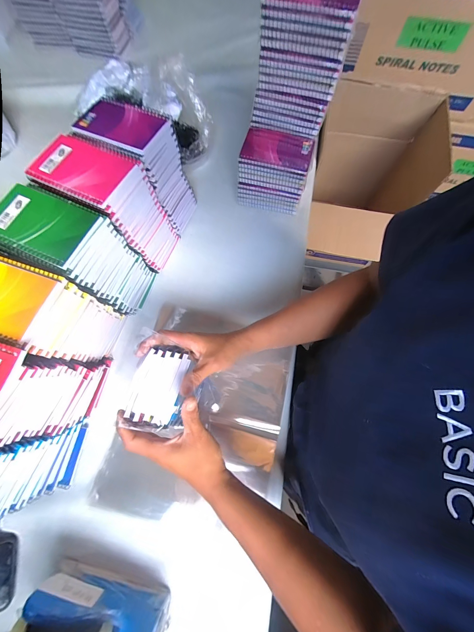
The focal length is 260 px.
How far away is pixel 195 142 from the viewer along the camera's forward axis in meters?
0.581

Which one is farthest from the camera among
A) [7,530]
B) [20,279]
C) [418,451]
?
[7,530]

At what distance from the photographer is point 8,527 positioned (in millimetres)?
376

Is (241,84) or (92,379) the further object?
(241,84)

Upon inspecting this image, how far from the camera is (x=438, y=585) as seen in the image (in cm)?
15.0

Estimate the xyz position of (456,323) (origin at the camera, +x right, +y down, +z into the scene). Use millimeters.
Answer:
(145, 5, 172)

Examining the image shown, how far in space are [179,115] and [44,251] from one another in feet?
1.620

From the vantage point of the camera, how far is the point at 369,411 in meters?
0.224

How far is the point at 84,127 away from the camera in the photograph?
15.54 inches

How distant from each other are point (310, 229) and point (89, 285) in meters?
0.650

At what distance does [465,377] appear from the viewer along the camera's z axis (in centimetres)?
16.4

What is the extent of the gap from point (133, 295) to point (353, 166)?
0.908 meters

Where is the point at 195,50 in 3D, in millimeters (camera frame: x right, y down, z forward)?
(-161, -1029, 1007)

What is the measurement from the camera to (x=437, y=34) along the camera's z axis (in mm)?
578

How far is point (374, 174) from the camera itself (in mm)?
946

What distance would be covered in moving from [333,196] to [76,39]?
3.166 feet

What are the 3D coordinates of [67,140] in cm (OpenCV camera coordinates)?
(-24.0, -24.9, 36.9)

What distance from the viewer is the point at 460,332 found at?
0.169 m

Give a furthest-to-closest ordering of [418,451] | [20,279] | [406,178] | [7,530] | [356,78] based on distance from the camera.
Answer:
[406,178] → [356,78] → [7,530] → [20,279] → [418,451]

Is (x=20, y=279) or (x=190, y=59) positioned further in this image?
(x=190, y=59)

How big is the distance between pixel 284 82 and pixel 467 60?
20.93 inches

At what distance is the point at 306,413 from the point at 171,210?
1.397ft

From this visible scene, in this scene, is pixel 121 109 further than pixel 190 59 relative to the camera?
No
